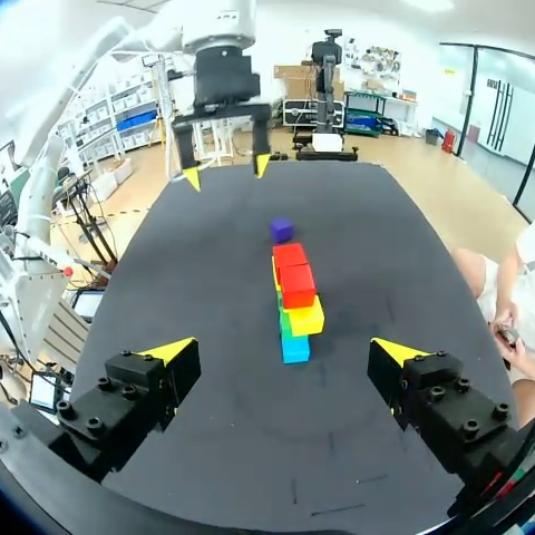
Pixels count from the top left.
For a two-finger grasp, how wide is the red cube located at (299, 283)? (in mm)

Best guess: 30mm.

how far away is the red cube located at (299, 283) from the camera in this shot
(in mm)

Approximately 215mm.

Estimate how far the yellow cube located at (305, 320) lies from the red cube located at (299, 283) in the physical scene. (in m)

Just about 0.037m.

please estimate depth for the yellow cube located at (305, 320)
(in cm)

Its depth is about 22.1cm.

